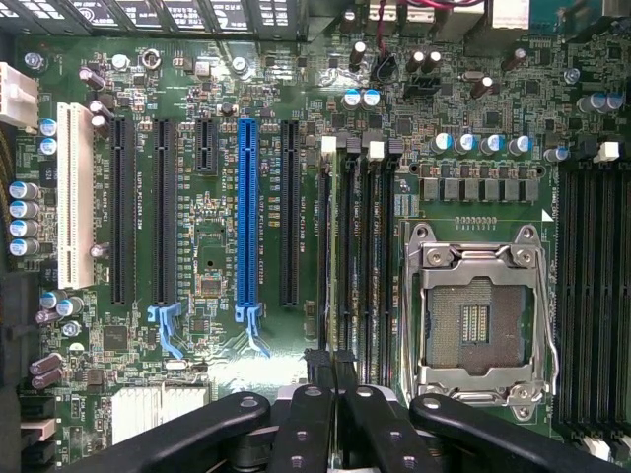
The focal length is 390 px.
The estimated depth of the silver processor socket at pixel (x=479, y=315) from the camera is 198 millimetres.
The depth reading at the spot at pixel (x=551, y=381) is 198 millimetres.
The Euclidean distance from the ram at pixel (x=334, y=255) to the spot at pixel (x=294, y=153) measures 54 millimetres.
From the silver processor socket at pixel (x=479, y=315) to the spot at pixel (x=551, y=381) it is 51 millimetres.
